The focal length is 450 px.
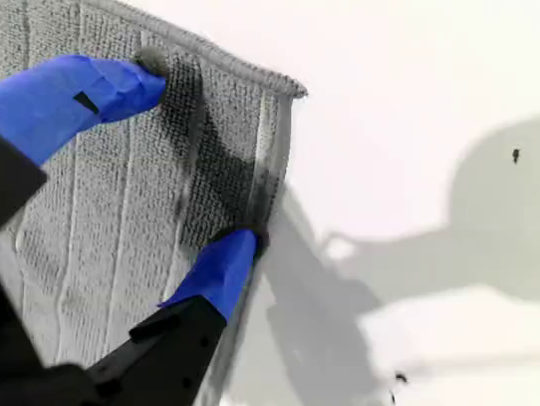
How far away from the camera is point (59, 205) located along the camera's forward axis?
0.607ft

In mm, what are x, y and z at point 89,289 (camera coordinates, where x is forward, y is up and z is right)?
(195, -37, -77)

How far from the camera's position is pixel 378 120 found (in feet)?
0.403

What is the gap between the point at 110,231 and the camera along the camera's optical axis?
178 mm

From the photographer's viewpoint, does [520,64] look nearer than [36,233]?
Yes

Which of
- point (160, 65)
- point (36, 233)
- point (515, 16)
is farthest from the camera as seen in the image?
point (36, 233)

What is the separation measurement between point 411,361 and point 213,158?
9.1 centimetres

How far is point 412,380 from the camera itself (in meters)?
0.145

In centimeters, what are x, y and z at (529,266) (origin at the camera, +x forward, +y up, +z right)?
(11.9, -1.7, 6.9)

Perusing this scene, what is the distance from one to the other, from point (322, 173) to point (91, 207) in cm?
9.6

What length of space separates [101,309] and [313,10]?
0.488 feet

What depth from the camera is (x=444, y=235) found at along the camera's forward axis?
0.413ft

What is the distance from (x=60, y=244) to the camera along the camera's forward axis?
0.631 feet

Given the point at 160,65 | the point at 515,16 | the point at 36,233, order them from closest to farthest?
the point at 515,16 < the point at 160,65 < the point at 36,233

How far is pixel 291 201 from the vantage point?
144 mm

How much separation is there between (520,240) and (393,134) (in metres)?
0.043

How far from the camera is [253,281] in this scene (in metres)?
0.162

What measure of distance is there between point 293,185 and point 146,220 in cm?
6.2

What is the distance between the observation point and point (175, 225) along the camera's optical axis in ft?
0.544

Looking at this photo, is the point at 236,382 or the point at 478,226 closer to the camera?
the point at 478,226

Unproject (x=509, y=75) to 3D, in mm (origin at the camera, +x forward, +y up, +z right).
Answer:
(106, 31, 57)

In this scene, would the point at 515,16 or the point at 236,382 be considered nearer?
the point at 515,16

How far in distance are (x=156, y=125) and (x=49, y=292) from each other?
0.338 feet
